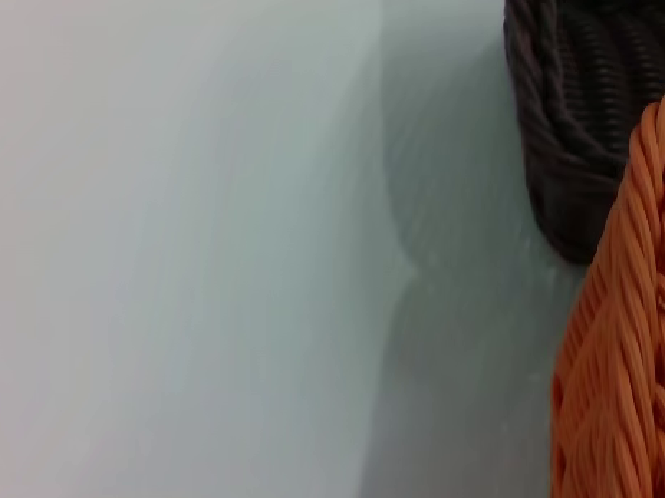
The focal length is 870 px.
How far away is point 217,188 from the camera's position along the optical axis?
0.39 meters

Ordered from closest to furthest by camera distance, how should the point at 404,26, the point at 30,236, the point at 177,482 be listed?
the point at 177,482
the point at 30,236
the point at 404,26

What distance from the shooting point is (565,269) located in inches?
14.13

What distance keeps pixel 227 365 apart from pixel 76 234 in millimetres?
90

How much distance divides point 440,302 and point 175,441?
0.12 m

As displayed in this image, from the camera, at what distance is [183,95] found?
1.355 ft

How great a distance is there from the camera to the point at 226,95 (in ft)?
1.36

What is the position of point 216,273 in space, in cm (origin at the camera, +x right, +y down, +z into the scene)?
(-4.8, 1.0, 36.2)

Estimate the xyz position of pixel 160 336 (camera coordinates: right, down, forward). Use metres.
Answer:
(-0.068, 0.035, 0.348)

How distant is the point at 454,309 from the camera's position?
35.0 centimetres

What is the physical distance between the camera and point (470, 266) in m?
0.36

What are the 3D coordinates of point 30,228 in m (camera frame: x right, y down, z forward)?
(-0.125, -0.008, 0.374)

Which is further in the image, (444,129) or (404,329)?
(444,129)

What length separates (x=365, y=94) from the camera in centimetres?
41.3

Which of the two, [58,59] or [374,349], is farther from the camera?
[58,59]

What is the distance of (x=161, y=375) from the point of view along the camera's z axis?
33.9 centimetres

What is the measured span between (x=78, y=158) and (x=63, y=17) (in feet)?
0.28

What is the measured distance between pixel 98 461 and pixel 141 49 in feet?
0.66

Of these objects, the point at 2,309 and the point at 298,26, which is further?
the point at 298,26

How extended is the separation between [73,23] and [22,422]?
7.96 inches

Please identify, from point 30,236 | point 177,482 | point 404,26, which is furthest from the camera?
point 404,26

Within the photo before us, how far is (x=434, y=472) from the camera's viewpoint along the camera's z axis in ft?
1.03

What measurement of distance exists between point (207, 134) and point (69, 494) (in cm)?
16.8
